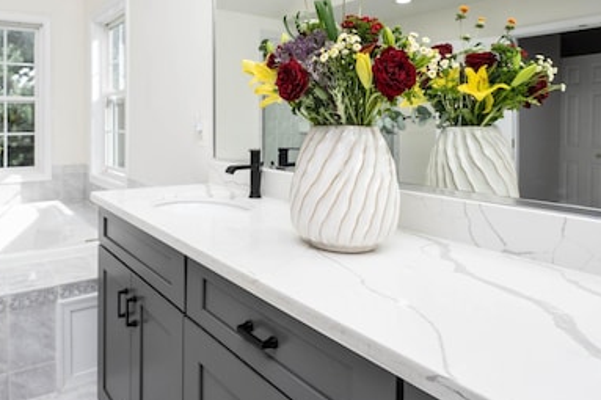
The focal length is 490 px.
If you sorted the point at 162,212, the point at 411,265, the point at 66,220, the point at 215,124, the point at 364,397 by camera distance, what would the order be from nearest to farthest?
the point at 364,397 < the point at 411,265 < the point at 162,212 < the point at 215,124 < the point at 66,220

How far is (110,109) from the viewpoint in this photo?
3631mm

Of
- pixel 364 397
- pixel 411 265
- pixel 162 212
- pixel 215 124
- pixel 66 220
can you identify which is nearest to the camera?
pixel 364 397

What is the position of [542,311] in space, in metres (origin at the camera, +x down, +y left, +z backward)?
(0.16, -0.34, -0.78)

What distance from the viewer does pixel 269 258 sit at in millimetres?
1012

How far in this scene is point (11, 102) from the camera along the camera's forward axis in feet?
12.1

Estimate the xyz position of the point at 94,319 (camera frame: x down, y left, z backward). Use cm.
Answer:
(54, 93, -214)

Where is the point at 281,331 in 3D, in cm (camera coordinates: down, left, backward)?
(22, 4, -84)

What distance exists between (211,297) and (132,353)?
0.58 meters

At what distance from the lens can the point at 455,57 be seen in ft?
3.80

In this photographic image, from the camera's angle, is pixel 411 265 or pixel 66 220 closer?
pixel 411 265

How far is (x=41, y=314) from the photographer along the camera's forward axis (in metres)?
1.97

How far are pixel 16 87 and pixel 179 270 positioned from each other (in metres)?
3.40

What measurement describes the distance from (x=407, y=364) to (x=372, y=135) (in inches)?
23.9

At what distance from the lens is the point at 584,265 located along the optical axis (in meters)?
0.99

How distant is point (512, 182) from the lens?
1123 millimetres

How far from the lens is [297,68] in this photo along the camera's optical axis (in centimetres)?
104

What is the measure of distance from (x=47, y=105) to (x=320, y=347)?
147 inches

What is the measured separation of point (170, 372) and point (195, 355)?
0.17 m

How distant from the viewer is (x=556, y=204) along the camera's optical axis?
3.44 ft

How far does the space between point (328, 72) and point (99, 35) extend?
3.15 m

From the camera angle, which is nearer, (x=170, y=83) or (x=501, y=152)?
(x=501, y=152)

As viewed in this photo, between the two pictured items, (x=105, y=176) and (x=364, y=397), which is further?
(x=105, y=176)
